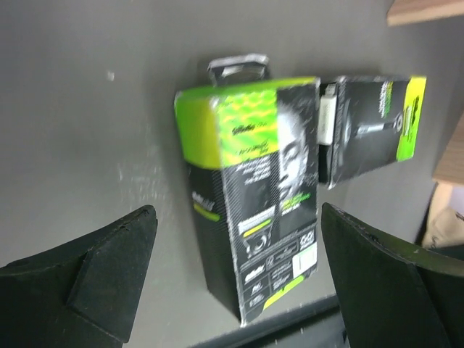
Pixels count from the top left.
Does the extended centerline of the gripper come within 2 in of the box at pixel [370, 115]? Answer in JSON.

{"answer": false}

